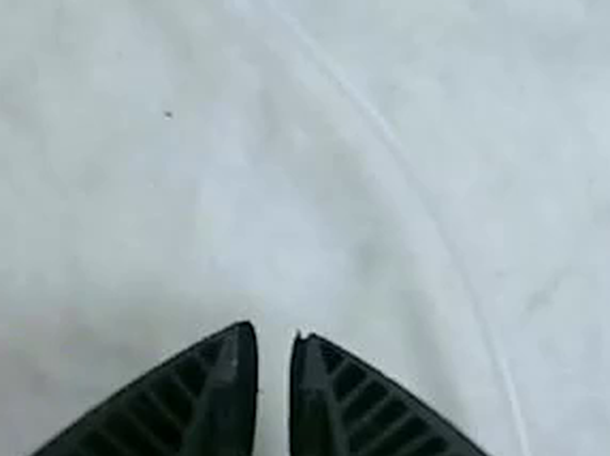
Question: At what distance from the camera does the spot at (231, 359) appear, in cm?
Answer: 12.9 cm

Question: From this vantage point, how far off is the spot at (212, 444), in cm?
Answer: 12.2 cm

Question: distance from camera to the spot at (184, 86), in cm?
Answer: 17.9 cm

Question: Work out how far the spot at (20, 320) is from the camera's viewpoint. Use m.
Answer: 0.173 m

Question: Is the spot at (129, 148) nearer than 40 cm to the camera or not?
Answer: yes

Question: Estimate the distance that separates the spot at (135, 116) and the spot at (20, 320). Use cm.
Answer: 4.3 cm

